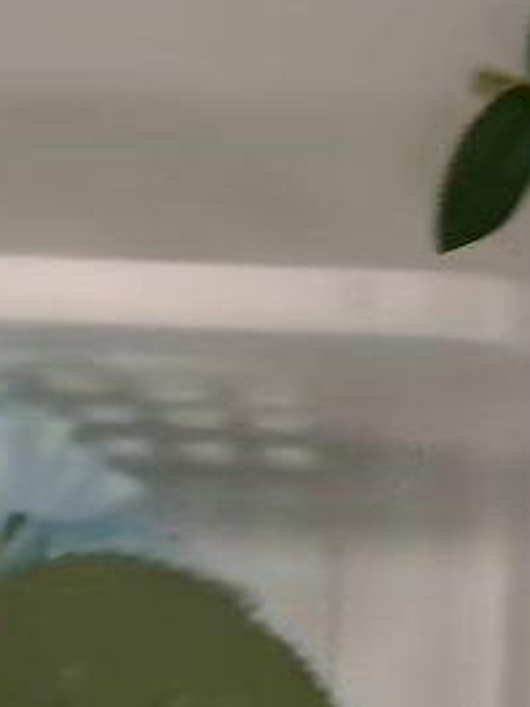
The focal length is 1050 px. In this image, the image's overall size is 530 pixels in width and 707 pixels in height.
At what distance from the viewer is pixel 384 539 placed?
0.316 meters

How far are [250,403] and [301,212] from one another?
0.089 metres

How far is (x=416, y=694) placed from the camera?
12.15 inches

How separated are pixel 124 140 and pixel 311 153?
0.203 ft

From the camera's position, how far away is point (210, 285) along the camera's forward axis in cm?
21.6

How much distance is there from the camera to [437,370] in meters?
0.236

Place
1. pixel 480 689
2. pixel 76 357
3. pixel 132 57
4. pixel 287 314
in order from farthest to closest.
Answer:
1. pixel 132 57
2. pixel 480 689
3. pixel 76 357
4. pixel 287 314

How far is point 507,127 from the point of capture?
33.5 centimetres

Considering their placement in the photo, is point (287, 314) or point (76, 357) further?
point (76, 357)

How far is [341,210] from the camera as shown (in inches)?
13.52

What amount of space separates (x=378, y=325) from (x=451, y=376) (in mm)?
34

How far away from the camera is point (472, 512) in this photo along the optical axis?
0.315 metres

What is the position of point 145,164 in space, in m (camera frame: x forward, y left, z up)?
(0.350, 0.039, 0.061)

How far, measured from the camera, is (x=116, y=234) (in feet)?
1.139

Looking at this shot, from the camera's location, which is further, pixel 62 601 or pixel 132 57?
pixel 132 57

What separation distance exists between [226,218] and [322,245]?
0.107 ft

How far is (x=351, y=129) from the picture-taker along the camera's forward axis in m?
0.348

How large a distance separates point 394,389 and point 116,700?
0.098 metres

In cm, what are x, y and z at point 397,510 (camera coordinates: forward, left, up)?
(31.7, -4.0, -4.8)

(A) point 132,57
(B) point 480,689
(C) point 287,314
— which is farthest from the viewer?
(A) point 132,57

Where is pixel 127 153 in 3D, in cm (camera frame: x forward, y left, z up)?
(35.1, 4.5, 6.5)

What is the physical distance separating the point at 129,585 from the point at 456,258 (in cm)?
15.8
